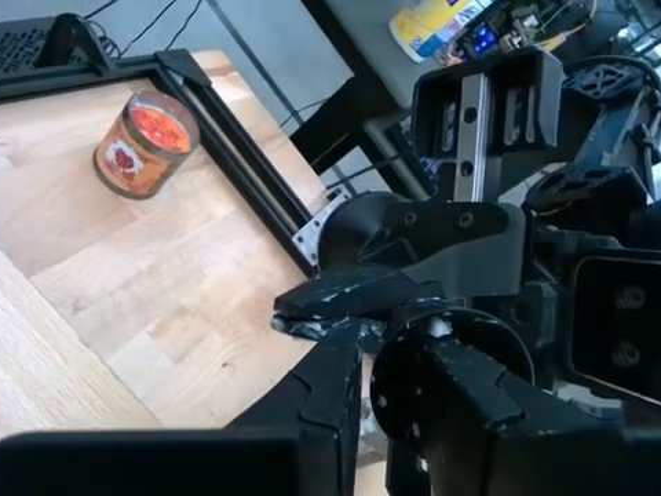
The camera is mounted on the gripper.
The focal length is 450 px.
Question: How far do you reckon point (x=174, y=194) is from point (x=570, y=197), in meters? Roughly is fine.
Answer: 0.42 m.

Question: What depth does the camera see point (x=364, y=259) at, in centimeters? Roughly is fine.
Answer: 16 cm.

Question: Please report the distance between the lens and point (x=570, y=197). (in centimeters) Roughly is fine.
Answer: 25 cm.

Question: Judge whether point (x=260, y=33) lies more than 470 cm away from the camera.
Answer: No.

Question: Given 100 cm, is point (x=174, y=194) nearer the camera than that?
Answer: Yes.

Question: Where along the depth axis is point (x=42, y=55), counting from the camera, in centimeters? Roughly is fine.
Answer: 52 cm.

